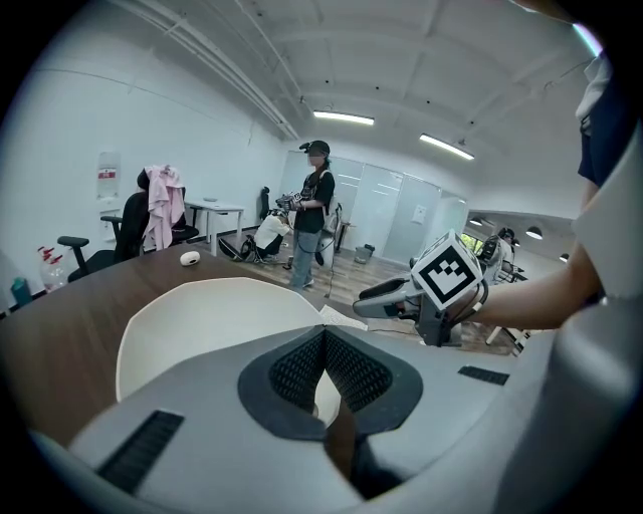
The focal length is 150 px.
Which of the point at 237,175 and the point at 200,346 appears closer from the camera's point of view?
the point at 200,346

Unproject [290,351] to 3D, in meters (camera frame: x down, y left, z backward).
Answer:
(0.051, 0.016, -0.071)

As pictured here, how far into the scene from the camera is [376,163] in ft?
13.015

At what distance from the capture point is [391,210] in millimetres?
4175

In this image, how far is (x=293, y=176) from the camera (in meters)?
4.404

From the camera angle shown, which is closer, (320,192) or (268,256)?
(320,192)

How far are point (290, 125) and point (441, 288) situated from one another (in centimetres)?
489.1

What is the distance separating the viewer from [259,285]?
30.3 cm

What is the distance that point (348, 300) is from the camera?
2.074 meters

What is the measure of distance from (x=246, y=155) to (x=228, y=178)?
77.9 cm

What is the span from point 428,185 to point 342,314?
5.193 metres

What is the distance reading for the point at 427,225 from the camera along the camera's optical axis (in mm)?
4107

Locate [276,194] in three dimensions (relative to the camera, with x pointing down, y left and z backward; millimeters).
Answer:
(-2004, 1516, -4775)

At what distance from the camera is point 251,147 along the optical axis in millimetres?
3027

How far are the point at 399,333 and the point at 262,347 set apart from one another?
1696mm

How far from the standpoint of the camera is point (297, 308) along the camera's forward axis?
0.286 m

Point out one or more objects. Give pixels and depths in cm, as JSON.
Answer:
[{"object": "cream pan", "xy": [201, 321], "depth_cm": 22.9}]

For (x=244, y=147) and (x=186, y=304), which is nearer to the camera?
(x=186, y=304)
